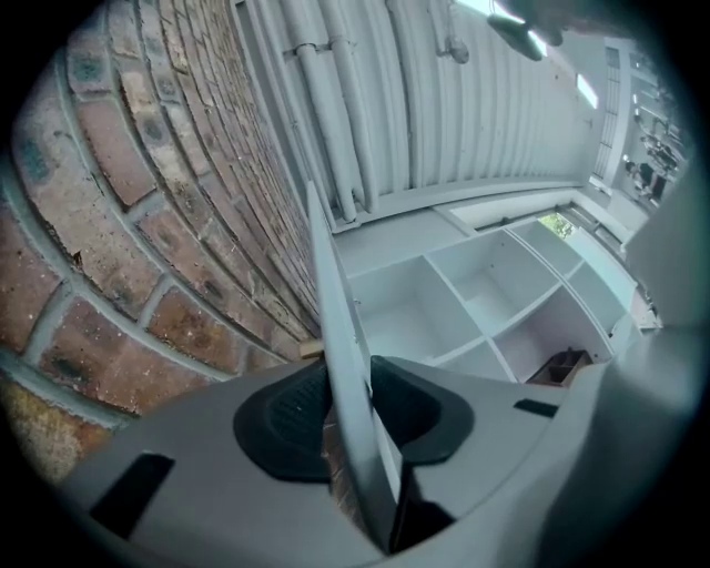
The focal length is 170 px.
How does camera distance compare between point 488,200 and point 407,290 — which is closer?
point 407,290

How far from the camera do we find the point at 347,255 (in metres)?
1.090

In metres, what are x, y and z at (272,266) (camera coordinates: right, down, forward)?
(-0.169, -0.028, 0.328)

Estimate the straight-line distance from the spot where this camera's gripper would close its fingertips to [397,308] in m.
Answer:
0.567

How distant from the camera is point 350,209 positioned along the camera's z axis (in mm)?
932

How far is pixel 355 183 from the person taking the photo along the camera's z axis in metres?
1.232

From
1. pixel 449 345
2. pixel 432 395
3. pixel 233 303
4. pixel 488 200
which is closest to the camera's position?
pixel 432 395

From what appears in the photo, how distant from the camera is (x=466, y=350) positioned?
1.004ft

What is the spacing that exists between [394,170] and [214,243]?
56.00 inches

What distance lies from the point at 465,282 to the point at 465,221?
104.5cm

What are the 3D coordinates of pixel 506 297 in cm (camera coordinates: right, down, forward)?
(68.0, 7.8, 59.0)

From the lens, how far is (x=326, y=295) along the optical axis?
0.358 feet

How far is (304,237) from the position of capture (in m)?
0.775

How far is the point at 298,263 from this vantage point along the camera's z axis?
1.798 feet

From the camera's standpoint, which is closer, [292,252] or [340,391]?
[340,391]

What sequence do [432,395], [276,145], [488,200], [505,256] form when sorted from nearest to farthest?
1. [432,395]
2. [505,256]
3. [276,145]
4. [488,200]

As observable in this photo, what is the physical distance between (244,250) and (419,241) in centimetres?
106.4

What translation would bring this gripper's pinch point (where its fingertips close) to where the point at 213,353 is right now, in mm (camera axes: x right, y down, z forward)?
(-140, 16, 14)

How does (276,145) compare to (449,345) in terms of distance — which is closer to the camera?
(449,345)

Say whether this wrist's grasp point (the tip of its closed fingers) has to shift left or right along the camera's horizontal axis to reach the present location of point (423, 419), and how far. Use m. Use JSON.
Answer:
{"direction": "right", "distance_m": 0.023}

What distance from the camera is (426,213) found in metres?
1.280

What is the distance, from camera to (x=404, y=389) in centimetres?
7.0

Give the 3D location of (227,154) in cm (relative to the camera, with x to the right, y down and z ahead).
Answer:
(-22.7, -22.8, 21.7)

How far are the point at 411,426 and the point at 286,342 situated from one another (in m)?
0.273

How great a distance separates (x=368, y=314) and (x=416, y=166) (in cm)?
129.8

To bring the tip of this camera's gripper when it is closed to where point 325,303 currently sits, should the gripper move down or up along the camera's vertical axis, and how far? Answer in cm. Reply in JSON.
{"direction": "up", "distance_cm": 3.8}

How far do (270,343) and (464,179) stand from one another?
202.7cm
